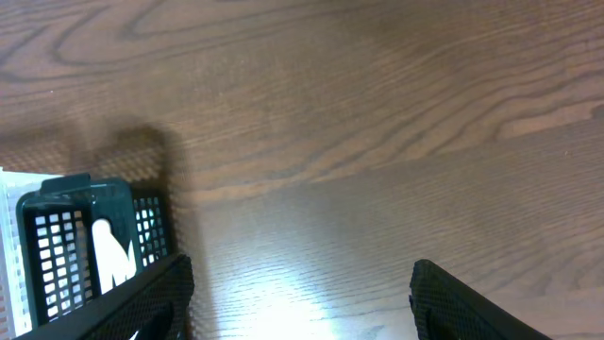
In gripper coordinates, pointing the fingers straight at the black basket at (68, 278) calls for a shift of 27 cm left and 19 cm down.
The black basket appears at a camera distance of 35 cm.
